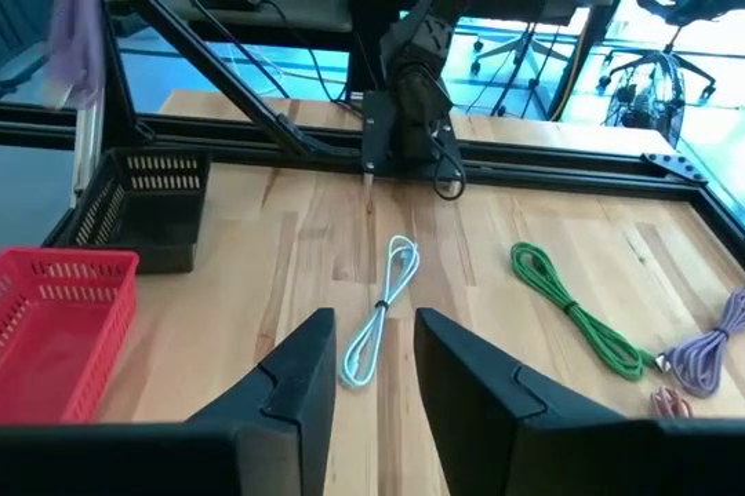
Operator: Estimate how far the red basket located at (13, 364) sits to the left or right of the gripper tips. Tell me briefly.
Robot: Roughly 0.271 metres left.
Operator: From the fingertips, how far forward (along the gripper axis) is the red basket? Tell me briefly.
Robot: 0.202 metres forward.
